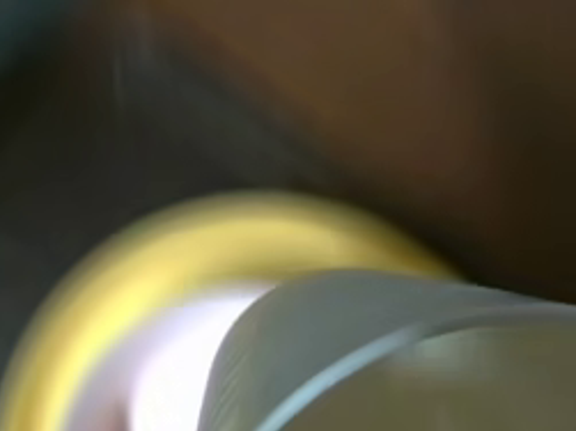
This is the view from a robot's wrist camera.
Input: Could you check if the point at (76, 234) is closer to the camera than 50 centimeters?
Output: yes
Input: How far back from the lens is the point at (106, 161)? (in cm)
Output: Roughly 29.5 centimeters from the viewpoint.
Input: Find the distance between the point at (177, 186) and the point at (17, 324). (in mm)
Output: That's roughly 83 millimeters.
